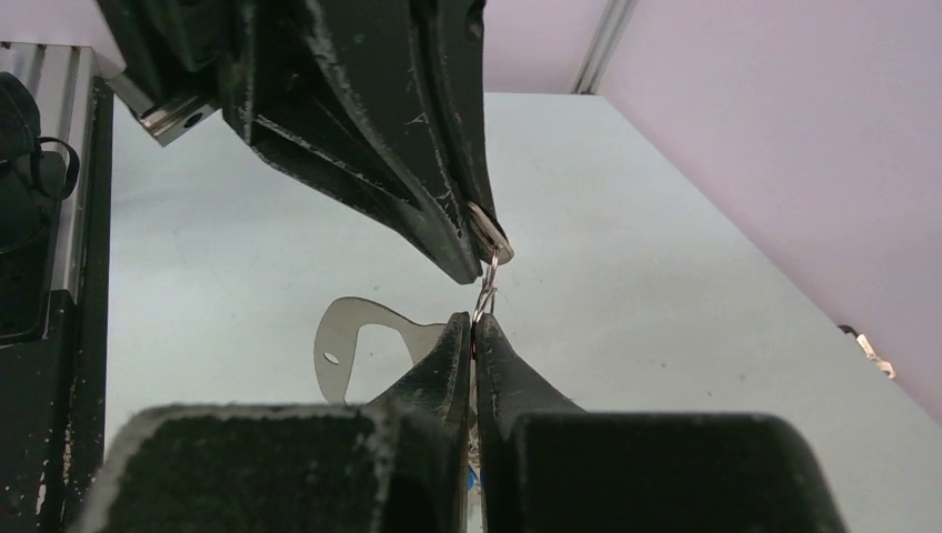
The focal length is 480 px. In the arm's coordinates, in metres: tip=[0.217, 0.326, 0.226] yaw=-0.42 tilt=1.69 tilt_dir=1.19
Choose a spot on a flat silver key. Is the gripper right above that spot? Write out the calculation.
Flat silver key: at (493, 238)
Where the gripper would land: below the image
Gap right in the image ≈ -0.001 m
Gap up in the image ≈ 0.009 m
Image right, in the arm's axes = (cos(yaw), sin(yaw)) = (cos(-0.42), sin(-0.42)) = (0.913, -0.408)
Image up, in the arm's axes = (-sin(yaw), cos(yaw)) = (0.408, 0.913)
Move = gap right × image right + gap up × image up = -0.001 × (0.913, -0.408) + 0.009 × (0.408, 0.913) = (0.003, 0.009) m
Target = tip + move = (0.217, 0.326) + (0.003, 0.009) = (0.220, 0.335) m
Distance to move = √(0.003² + 0.009²) = 0.009 m
Lined up (within 0.02 m)? 0.009 < 0.02, so yes
